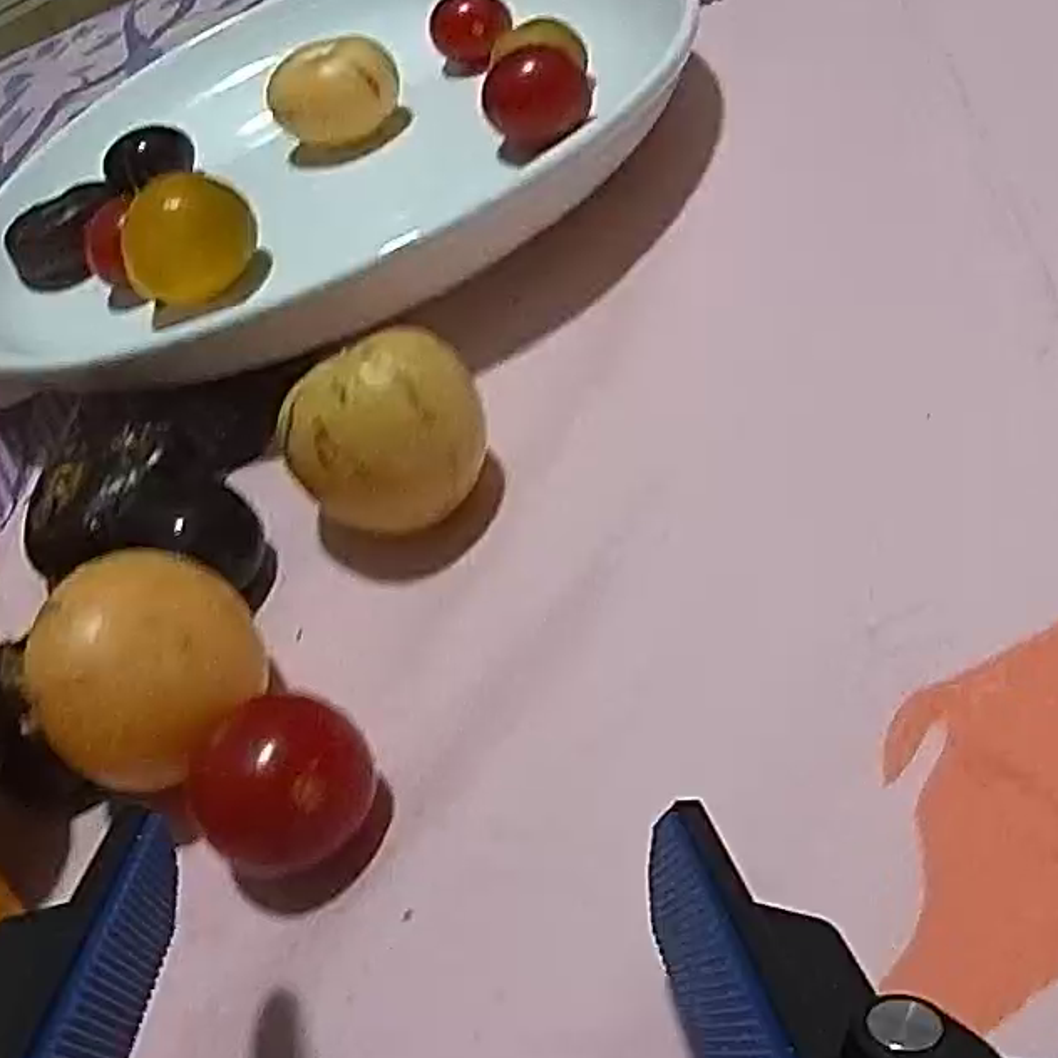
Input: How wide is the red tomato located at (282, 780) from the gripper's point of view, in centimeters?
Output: 2.9cm
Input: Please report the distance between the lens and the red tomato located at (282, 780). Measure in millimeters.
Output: 150mm
